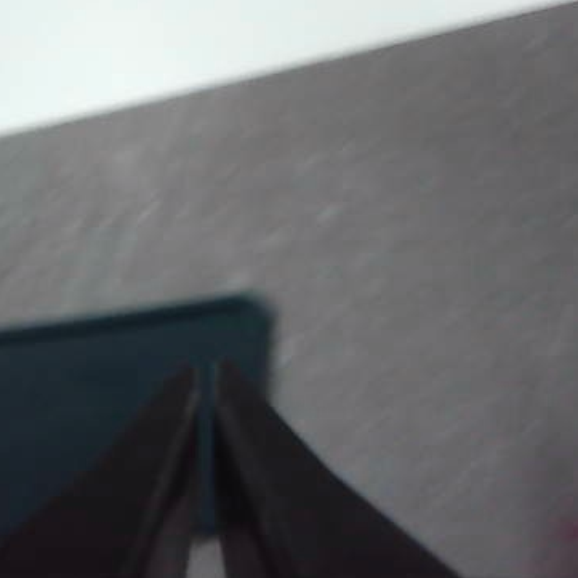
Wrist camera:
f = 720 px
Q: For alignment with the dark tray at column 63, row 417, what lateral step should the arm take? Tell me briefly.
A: Approximately 8.0 centimeters left.
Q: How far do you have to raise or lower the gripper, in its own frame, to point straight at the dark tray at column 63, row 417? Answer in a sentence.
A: Move 19.0 centimeters down.
